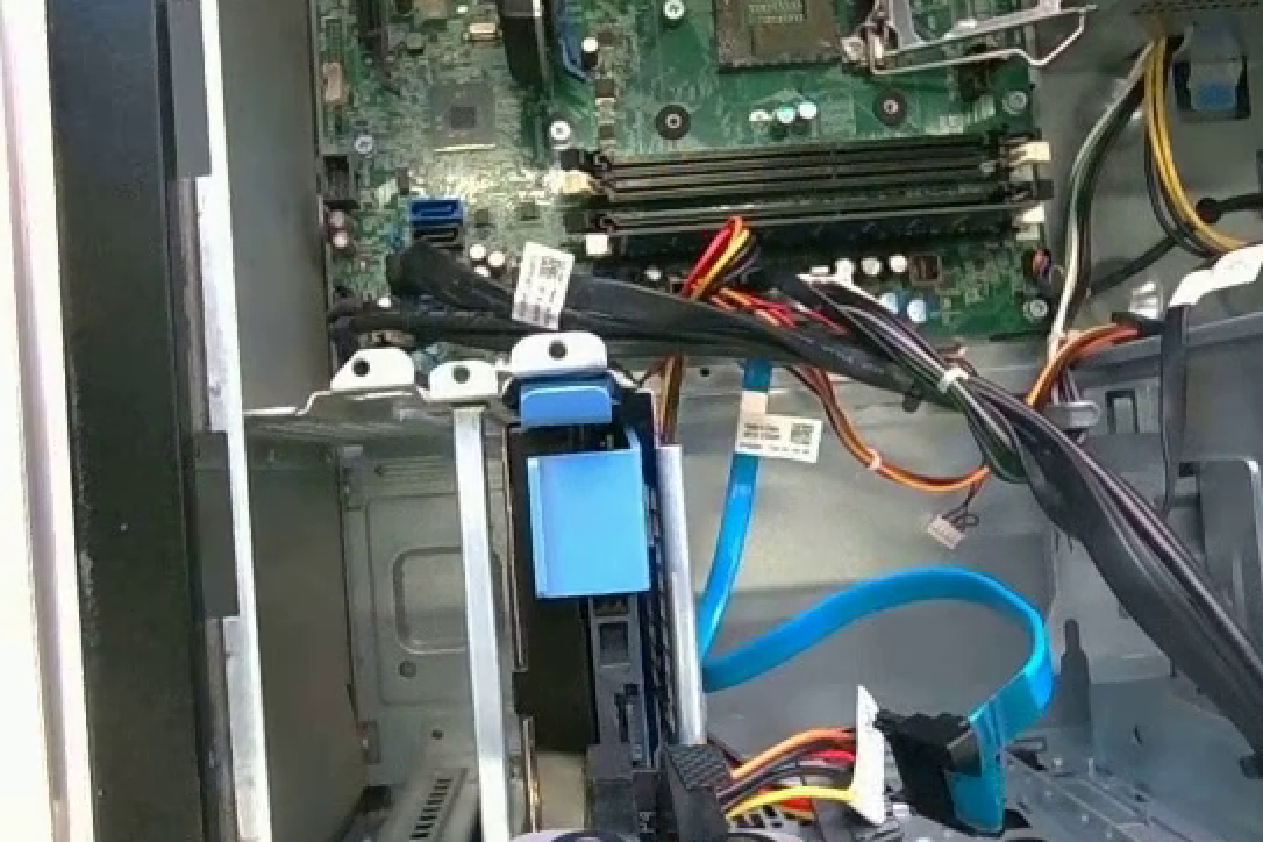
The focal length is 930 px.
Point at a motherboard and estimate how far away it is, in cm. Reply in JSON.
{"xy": [591, 61], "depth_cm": 30.9}
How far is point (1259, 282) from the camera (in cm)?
22.2
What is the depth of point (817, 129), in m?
0.314
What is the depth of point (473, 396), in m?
0.169
